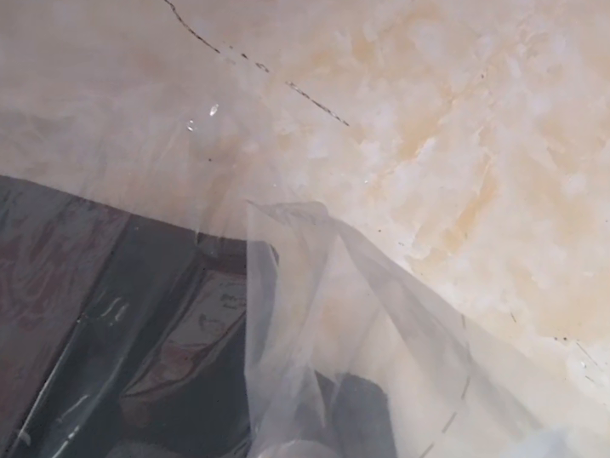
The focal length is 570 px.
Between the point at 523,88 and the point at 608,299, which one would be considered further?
the point at 523,88

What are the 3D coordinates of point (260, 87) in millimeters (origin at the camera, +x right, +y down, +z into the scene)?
(-20, -74, 355)

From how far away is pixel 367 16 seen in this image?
0.365m

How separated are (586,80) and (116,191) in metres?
0.279

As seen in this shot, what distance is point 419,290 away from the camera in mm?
314

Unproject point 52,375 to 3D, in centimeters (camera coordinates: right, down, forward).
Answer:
(-10.9, 6.5, 30.2)

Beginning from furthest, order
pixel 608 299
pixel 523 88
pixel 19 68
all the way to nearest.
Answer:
pixel 19 68 → pixel 523 88 → pixel 608 299

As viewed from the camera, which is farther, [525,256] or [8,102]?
[8,102]

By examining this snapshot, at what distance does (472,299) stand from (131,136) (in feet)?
0.657

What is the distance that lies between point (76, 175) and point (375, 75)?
0.166 metres

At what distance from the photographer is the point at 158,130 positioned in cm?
35.1

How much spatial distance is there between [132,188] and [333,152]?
105 mm

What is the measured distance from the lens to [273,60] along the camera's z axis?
0.360 m

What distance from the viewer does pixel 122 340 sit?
0.307 m

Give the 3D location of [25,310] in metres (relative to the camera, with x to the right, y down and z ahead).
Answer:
(-0.124, 0.038, 0.318)

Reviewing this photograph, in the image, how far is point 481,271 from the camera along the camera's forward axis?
311 millimetres

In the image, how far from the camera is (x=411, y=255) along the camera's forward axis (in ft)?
1.041

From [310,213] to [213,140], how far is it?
0.211 ft

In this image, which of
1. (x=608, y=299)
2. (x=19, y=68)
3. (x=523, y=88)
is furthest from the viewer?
(x=19, y=68)

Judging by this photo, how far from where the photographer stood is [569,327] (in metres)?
0.297

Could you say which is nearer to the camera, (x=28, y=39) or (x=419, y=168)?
(x=419, y=168)

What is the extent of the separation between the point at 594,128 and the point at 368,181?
146mm

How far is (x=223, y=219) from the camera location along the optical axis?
0.334m
